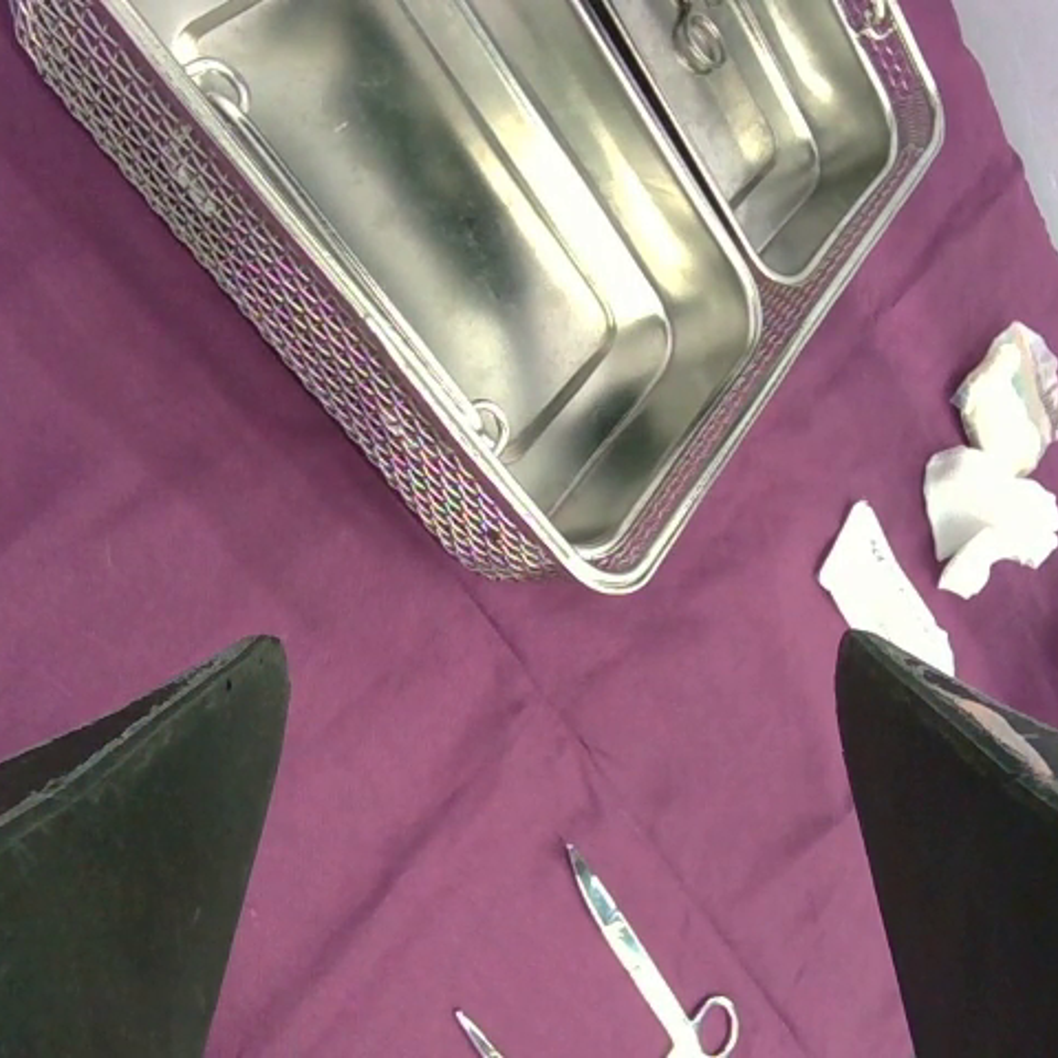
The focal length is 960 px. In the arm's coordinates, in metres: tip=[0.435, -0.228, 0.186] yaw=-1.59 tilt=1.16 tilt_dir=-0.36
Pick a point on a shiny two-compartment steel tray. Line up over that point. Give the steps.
Shiny two-compartment steel tray: pixel (530, 208)
Where the gripper would land: (209, 671)
Gap right in the picture: about 0.111 m
Gap up in the picture: about 0.179 m
Picture right, in the arm's axes = (cos(yaw), sin(yaw)) = (cos(-1.59), sin(-1.59)) = (-0.019, -1.000)
Picture up, in the arm's axes = (-sin(yaw), cos(yaw)) = (1.000, -0.019)
Move = gap right * picture right + gap up * picture up = 0.111 * (-0.019, -1.000) + 0.179 * (1.000, -0.019) = (0.177, -0.114) m
New position = tip + move = (0.435, -0.228) + (0.177, -0.114) = (0.612, -0.342) m
Length of the move = sqrt(0.177^2 + (-0.114)^2) = 0.211 m
Lined up before moving (within 0.02 m)? 0.211 >= 0.02, so no
